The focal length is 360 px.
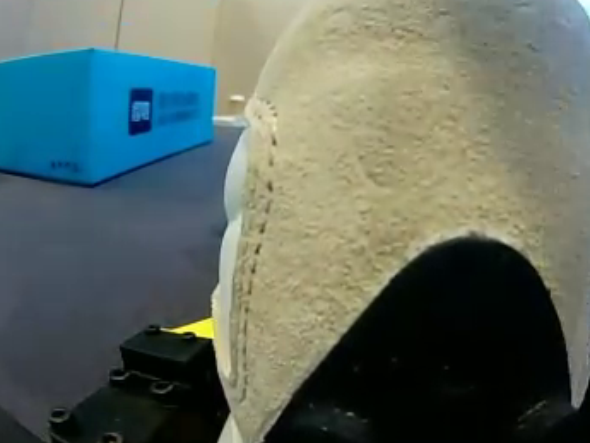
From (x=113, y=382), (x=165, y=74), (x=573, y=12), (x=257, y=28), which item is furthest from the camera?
(x=257, y=28)

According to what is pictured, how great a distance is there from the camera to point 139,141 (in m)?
0.428

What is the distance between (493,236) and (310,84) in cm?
4.2

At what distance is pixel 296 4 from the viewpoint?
2.143 m

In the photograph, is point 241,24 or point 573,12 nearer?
point 573,12

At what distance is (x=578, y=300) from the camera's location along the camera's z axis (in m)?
0.054

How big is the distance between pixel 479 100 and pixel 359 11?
0.028m

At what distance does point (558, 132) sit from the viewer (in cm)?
5.2

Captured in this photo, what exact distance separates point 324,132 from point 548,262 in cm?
4.8

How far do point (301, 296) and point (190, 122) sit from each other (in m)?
0.561

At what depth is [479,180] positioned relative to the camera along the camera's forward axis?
55 millimetres

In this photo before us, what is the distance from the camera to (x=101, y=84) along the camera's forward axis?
32.6 centimetres

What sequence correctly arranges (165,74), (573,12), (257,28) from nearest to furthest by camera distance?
(573,12)
(165,74)
(257,28)

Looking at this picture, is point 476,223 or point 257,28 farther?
point 257,28

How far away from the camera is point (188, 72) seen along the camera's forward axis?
529mm

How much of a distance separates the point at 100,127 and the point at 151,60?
0.422ft

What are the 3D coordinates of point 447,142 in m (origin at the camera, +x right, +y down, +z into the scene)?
(0.025, -0.013, 0.056)

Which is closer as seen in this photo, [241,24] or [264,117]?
[264,117]

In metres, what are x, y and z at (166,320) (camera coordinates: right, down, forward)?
(-0.062, 0.047, 0.159)

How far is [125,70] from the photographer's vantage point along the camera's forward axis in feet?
1.190

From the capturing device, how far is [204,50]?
2.439 m

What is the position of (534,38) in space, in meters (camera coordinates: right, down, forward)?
(0.043, -0.034, 0.050)

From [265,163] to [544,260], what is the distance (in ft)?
0.177
